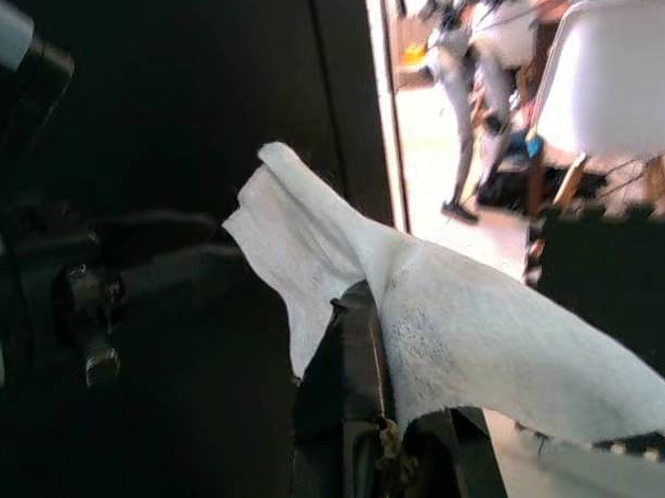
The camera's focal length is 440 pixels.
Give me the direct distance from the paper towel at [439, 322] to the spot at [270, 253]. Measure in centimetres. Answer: 9.0 centimeters
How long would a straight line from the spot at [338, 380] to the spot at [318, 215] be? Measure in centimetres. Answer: 6.1 centimeters
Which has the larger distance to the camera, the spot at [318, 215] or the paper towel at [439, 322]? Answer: The spot at [318, 215]
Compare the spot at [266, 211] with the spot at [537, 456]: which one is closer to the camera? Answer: The spot at [266, 211]
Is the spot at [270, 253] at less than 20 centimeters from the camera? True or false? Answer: True
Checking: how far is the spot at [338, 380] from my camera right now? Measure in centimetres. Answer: 6.4 centimeters
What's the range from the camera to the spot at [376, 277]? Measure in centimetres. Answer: 8.5 centimeters
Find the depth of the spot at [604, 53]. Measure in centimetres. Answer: 87.2 centimeters
